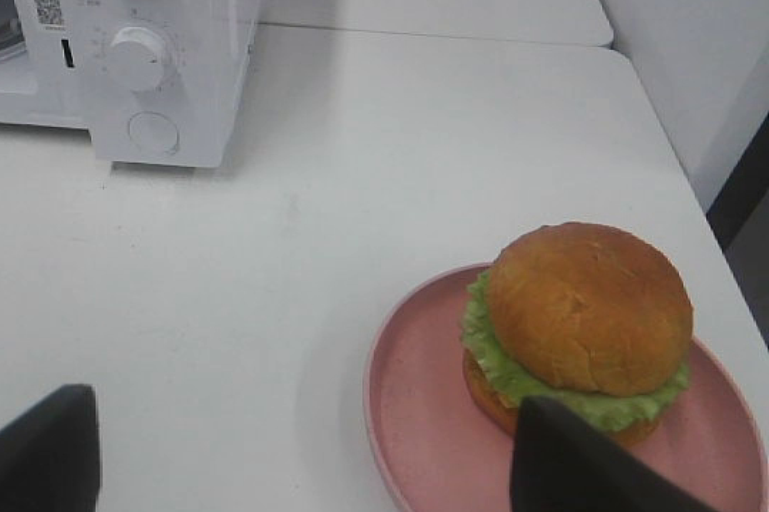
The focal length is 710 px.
For alignment with the burger near (585,325), the direction of travel is right.
In the pointing direction, the distance still to close between the jaws and the microwave near (189,37) is fourteen inches.
I need to move sideways to line up with the pink plate near (404,417), and the move is two inches right.
